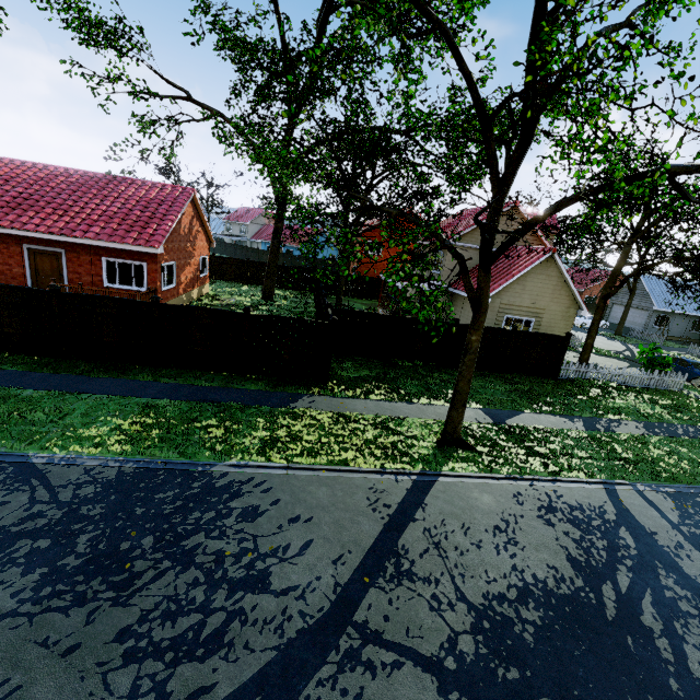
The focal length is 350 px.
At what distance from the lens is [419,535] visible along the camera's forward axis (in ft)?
23.4

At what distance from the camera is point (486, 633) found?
5422 mm

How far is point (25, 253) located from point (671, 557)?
25.7 meters

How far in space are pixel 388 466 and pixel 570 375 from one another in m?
14.1

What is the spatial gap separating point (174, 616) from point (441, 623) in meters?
4.00

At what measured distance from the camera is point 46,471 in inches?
289

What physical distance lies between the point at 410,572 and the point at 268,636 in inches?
102

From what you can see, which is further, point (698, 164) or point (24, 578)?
point (698, 164)

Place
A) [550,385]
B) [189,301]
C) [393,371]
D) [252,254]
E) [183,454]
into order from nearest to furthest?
[183,454]
[393,371]
[550,385]
[189,301]
[252,254]

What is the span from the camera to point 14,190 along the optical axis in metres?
17.4

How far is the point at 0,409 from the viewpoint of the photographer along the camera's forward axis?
8961mm

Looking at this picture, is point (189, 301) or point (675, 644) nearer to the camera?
point (675, 644)

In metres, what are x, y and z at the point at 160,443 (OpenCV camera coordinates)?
(-4.76, 2.34, 8.77)

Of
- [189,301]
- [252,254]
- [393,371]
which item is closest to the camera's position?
[393,371]

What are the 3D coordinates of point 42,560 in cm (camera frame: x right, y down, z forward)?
(-486, 332, 552)

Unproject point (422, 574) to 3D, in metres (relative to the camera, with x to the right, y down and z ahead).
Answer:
(1.30, 4.02, 6.27)

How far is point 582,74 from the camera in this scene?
5051mm

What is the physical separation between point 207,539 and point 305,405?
18.7 feet

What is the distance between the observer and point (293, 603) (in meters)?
5.45

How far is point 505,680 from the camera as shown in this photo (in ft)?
15.9

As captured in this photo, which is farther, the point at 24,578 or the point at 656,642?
the point at 656,642

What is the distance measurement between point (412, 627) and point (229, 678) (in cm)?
266

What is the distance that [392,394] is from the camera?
13.5 m
